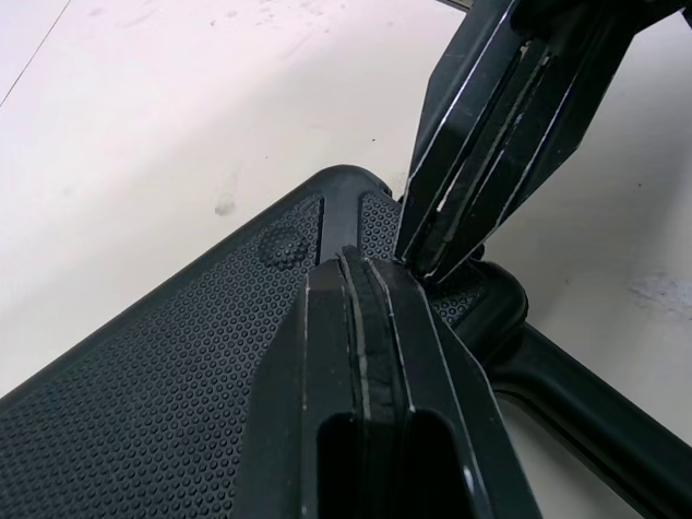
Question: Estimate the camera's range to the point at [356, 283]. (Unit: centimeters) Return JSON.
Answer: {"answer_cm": 7.5}

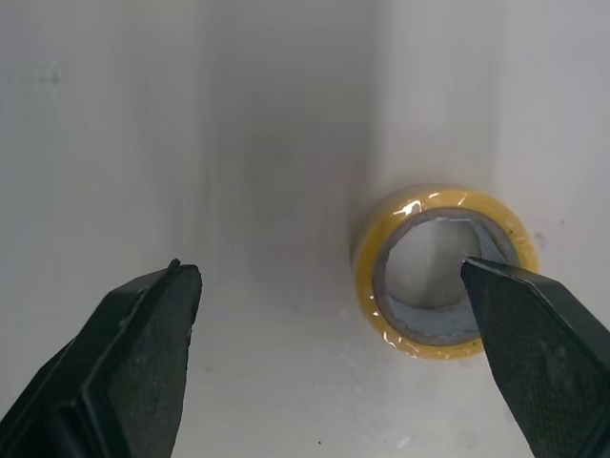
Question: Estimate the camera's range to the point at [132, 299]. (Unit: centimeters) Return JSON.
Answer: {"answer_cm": 6.8}

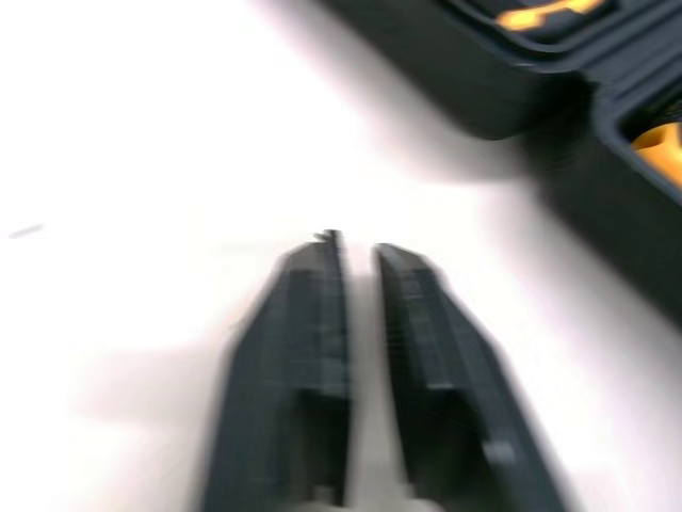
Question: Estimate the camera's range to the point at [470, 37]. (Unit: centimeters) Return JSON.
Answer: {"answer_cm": 11.4}

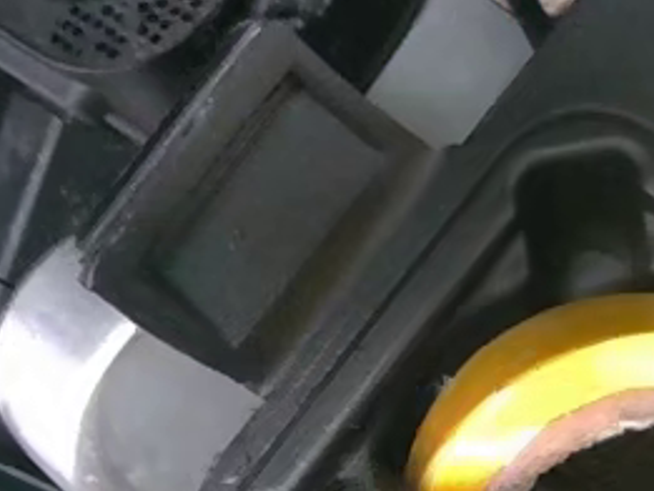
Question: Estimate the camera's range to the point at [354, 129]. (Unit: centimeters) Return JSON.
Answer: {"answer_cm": 9.7}

